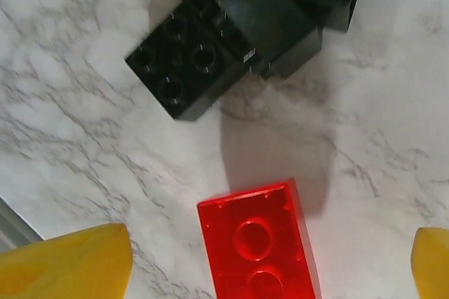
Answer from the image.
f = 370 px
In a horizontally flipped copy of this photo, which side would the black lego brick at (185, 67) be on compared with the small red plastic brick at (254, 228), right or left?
right

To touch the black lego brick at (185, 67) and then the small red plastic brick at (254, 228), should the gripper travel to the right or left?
right

